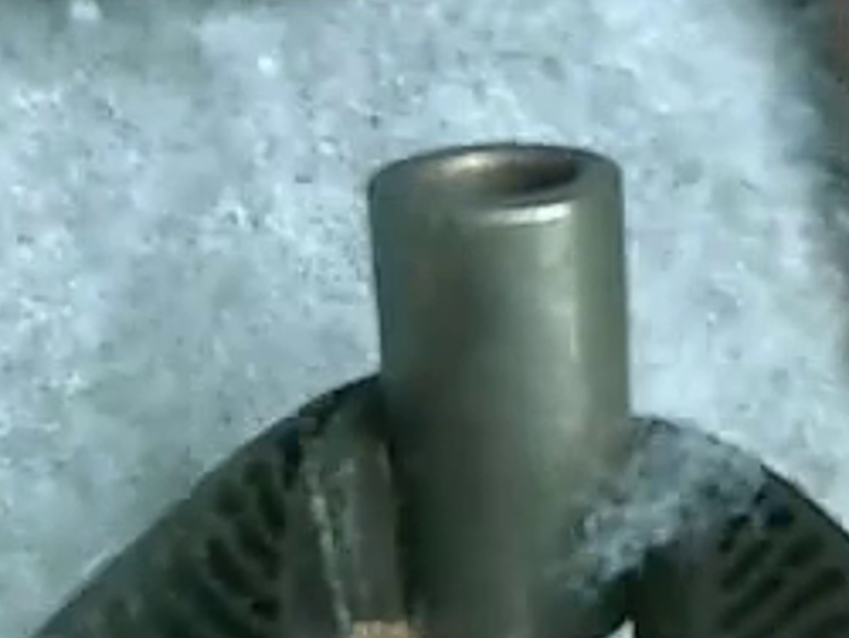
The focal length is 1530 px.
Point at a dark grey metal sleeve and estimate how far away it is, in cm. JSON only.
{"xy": [497, 239], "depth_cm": 10.6}
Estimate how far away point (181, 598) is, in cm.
9.8
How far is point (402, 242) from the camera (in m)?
0.11
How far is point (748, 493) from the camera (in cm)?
11.3
